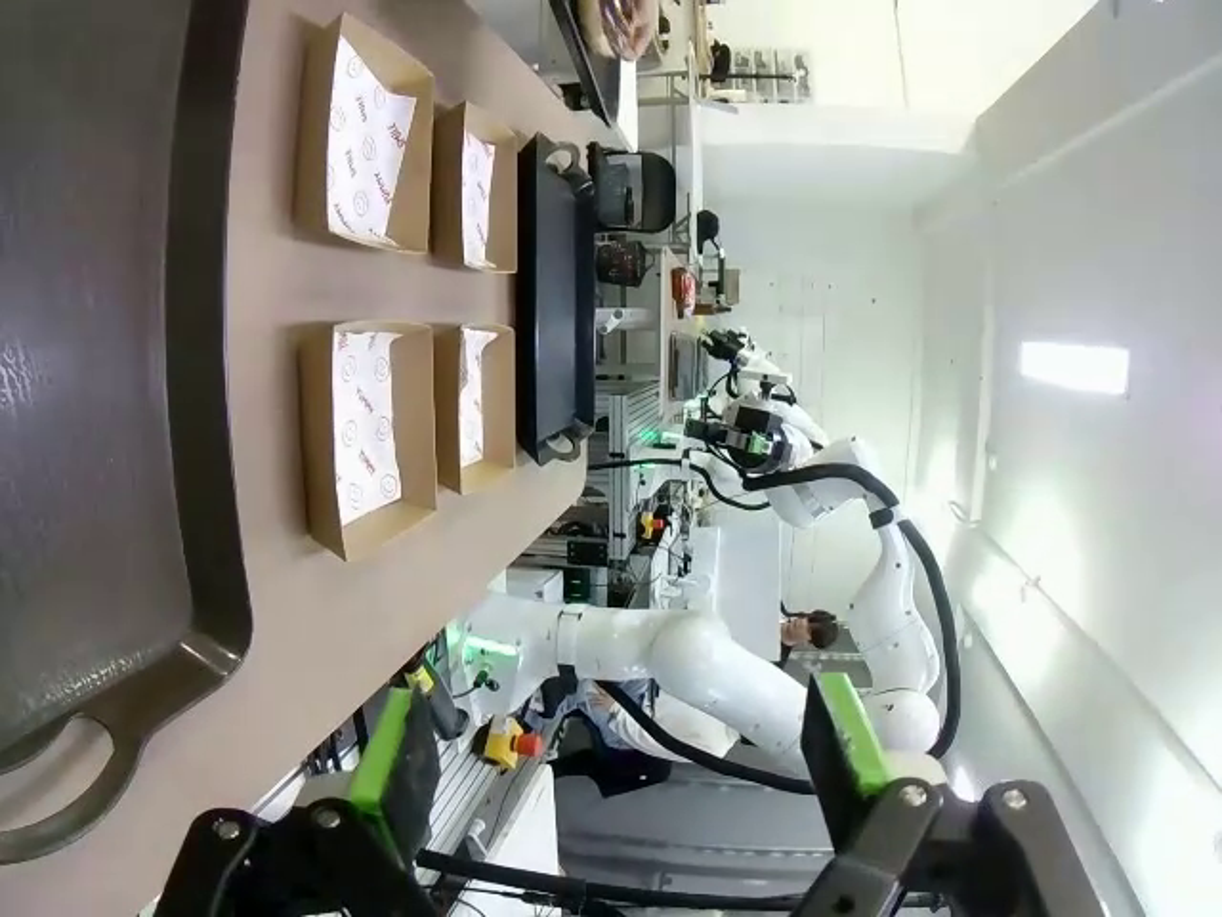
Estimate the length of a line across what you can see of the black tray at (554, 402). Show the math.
Real span ~ 41.0 cm
Opposite edges: (555, 144), (555, 457)
Apparent span = 457 - 144 = 313 px
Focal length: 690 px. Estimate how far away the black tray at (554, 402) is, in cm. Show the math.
Depth = focal length * real span / apparent span = 690 * 41.0 / 313 = 90.4 cm
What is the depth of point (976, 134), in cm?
349.3
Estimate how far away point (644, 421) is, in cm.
267.3
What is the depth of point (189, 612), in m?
0.298
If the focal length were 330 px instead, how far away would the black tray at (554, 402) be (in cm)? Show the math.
Depth = focal length * real span / apparent span = 330 * 41.0 / 313 = 43.2 cm
